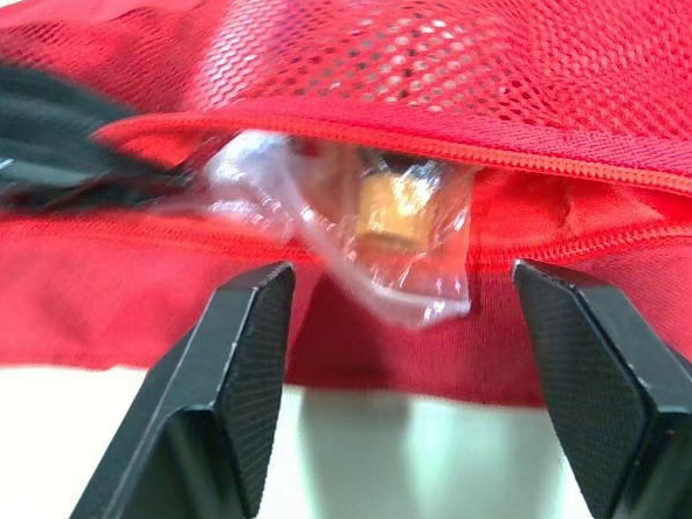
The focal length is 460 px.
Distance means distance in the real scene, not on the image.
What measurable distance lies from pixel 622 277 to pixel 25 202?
14.5 centimetres

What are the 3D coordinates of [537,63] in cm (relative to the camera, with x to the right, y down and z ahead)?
(4.7, -4.8, 11.0)

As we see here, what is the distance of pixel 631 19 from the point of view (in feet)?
0.377

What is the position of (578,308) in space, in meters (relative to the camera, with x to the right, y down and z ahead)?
(0.038, 0.008, 0.073)

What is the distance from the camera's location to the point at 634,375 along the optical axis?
0.061 m

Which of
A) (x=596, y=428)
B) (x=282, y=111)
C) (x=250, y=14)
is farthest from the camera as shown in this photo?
(x=250, y=14)

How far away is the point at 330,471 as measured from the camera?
0.109 m

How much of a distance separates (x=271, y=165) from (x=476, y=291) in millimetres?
59

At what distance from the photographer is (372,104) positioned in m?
0.098

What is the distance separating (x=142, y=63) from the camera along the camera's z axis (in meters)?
0.135

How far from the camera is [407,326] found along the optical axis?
0.109 m

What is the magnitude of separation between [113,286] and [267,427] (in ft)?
0.215

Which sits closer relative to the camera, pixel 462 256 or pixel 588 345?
pixel 588 345

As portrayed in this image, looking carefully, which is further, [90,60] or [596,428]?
[90,60]

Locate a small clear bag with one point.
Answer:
(388, 222)

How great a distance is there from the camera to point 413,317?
0.357ft

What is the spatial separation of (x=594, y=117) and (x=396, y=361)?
7.4 cm

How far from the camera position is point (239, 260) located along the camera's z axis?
118 mm
